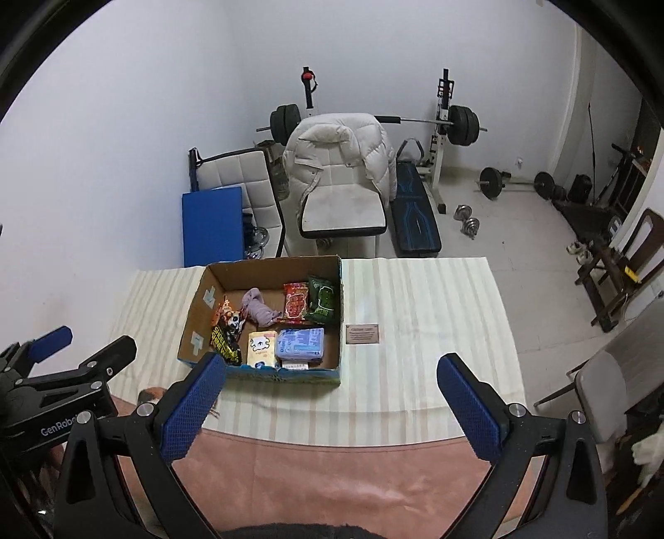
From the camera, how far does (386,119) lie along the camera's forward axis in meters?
1.477

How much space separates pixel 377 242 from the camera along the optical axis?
1350 millimetres

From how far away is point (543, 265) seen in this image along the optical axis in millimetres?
1433

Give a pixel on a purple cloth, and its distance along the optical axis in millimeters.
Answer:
[259, 309], 559 millimeters

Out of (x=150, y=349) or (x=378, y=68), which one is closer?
(x=150, y=349)

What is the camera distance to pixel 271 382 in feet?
1.645

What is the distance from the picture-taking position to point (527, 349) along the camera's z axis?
110.8 cm

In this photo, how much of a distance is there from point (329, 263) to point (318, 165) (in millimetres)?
956

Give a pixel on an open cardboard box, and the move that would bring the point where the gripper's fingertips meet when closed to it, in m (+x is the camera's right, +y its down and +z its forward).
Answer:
[194,324], offset (-0.311, 0.061, 0.380)

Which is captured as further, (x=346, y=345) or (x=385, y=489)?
(x=346, y=345)

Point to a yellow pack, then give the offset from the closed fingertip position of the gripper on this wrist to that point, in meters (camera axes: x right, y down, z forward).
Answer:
(261, 348), offset (-0.147, 0.104, 0.370)

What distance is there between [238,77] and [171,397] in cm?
202.5

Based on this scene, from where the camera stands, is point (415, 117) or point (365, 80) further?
point (415, 117)

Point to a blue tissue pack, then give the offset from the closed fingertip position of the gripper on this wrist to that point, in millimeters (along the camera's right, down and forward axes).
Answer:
[301,344], offset (-62, 90, 363)

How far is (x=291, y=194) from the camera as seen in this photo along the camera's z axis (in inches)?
57.95

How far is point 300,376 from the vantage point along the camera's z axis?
0.440 m

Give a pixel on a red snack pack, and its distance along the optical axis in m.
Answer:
(295,301), 0.574 m

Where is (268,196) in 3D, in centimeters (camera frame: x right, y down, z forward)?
(-29.8, -39.4, 112.9)

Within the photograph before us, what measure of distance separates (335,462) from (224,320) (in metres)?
0.389

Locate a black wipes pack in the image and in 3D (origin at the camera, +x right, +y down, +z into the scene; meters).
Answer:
[226,344], at (-0.229, 0.138, 0.506)

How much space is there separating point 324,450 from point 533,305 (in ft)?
5.136

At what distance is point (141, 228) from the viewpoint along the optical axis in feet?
2.450

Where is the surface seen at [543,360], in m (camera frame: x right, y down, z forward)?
(1.233, 0.464, 1.046)
